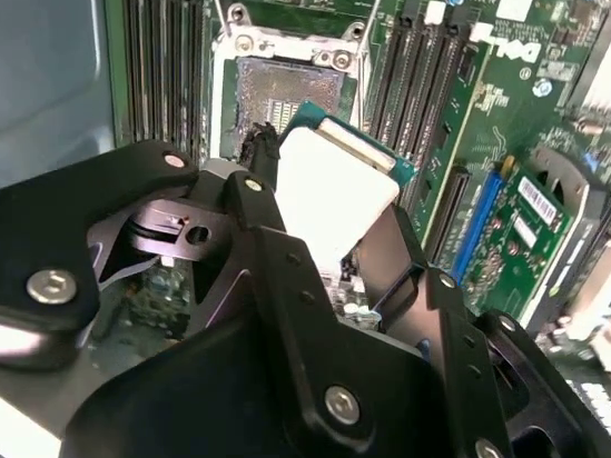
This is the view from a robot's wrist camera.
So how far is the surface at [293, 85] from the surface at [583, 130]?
14.6 cm
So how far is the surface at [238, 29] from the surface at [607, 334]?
28.7 cm
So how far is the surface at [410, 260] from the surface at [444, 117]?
11.0 cm
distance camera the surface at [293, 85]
21.5 cm
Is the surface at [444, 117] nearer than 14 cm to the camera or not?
no
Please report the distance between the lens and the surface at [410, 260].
13.0 cm
